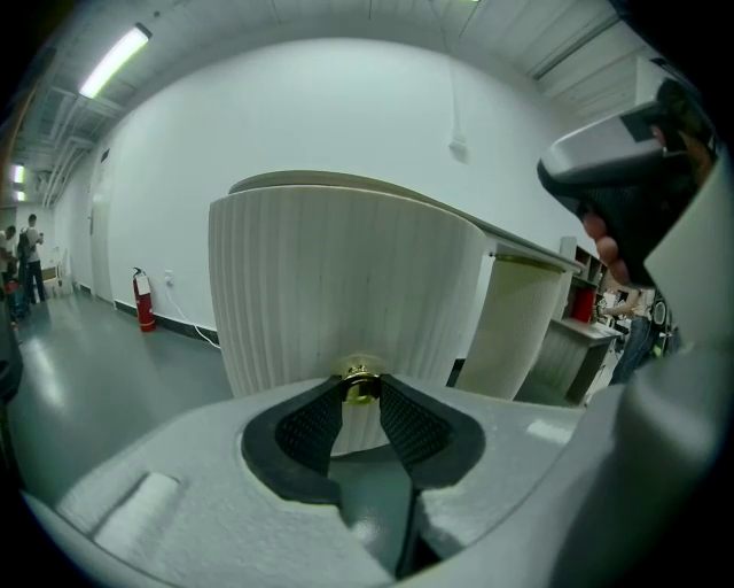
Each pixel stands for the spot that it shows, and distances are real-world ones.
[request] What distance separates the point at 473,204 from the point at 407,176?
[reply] 391 mm
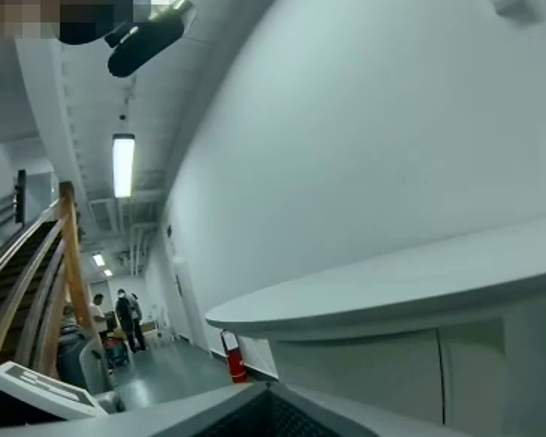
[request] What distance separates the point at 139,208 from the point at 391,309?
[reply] 4022 mm
